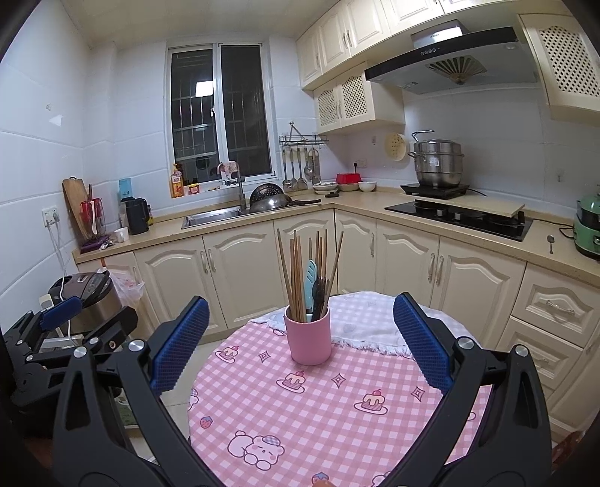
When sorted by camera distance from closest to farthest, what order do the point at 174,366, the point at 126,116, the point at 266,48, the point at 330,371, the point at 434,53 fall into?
the point at 174,366, the point at 330,371, the point at 434,53, the point at 126,116, the point at 266,48

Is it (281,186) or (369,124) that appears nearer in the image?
(369,124)

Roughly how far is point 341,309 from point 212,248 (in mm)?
923

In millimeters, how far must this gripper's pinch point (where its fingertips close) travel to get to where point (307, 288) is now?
305

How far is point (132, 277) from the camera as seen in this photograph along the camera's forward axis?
1012 mm

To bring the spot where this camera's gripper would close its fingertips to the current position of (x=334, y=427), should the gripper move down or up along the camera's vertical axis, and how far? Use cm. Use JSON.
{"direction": "down", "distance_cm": 25.6}

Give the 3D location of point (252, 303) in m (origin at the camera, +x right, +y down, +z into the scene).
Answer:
(-0.318, 0.472, 1.431)

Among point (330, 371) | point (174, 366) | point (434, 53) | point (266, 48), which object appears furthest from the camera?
point (266, 48)

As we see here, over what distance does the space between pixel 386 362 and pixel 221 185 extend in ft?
5.700

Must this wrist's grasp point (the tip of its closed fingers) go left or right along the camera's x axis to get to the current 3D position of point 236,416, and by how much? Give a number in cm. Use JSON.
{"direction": "left", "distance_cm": 10.8}

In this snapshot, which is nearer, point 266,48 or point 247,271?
point 247,271

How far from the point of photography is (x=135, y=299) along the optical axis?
986mm

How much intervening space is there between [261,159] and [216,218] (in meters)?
0.751

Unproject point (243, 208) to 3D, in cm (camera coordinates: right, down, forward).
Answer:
(-43.2, -16.7, 168.7)

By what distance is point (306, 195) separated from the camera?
1.867 m

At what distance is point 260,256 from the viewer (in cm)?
138.1

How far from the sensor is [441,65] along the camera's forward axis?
0.768m

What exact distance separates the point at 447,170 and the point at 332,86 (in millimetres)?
1179

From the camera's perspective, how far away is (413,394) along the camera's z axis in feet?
0.907

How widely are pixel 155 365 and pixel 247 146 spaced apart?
197.8 cm

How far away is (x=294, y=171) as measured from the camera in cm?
197.4

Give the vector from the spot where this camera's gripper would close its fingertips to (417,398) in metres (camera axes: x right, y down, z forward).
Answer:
(0.185, 0.237, 0.137)

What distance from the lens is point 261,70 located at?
170.0 cm

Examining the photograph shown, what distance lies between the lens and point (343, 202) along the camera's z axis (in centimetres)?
149.9

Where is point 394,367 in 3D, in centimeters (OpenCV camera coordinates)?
(17.0, 25.1, 34.6)

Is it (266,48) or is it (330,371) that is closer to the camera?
(330,371)

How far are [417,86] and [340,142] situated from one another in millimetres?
1042
